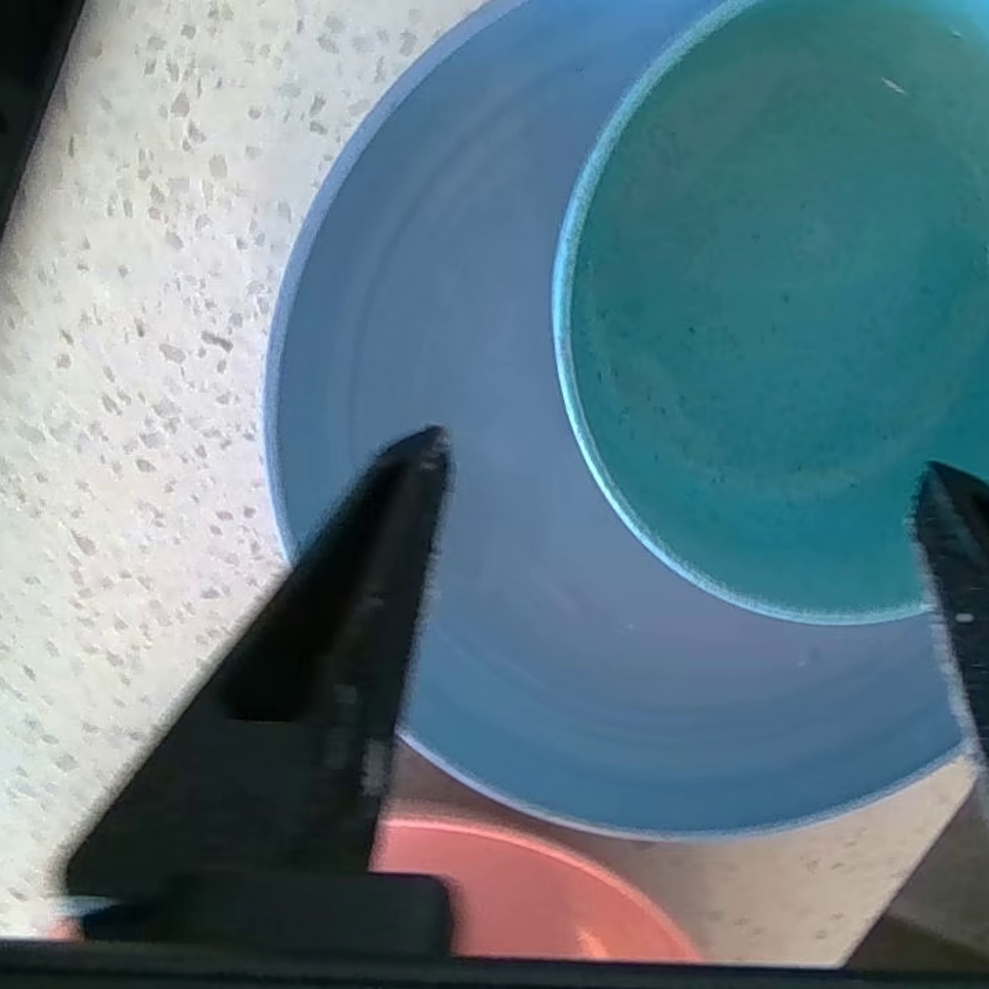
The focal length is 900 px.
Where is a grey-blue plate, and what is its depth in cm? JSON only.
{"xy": [486, 646], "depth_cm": 20.0}
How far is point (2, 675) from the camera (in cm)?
19.8
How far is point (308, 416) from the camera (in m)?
0.178
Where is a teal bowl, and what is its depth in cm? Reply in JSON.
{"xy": [856, 301], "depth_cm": 19.9}
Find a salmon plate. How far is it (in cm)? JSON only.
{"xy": [529, 908], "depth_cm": 22.9}
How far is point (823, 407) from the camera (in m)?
0.204
